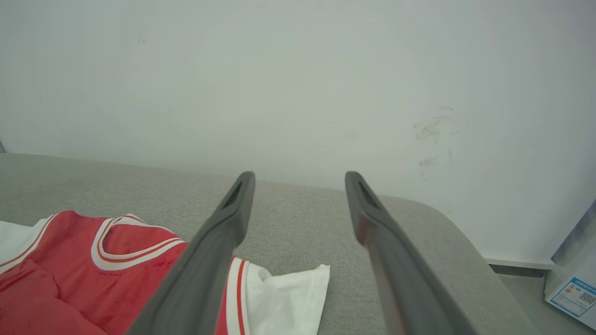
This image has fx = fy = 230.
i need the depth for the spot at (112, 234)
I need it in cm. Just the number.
27.5
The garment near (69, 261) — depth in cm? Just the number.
24.5
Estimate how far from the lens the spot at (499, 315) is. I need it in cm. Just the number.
25.4
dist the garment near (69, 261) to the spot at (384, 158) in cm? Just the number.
62.2
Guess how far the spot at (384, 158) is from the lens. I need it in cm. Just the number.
60.3
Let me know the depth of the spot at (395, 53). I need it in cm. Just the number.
50.2
